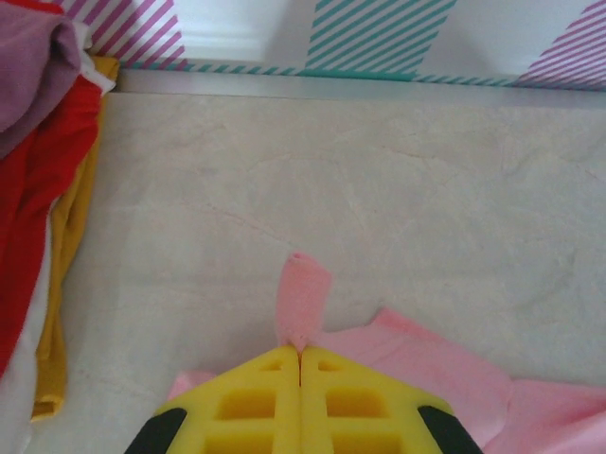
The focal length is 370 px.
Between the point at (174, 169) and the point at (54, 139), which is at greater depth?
That would be the point at (174, 169).

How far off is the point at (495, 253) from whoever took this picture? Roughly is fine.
Estimated at 10 in.

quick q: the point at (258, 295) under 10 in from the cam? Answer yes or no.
yes

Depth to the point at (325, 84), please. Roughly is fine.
11 in or so.

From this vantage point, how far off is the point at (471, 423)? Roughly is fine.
8 in.

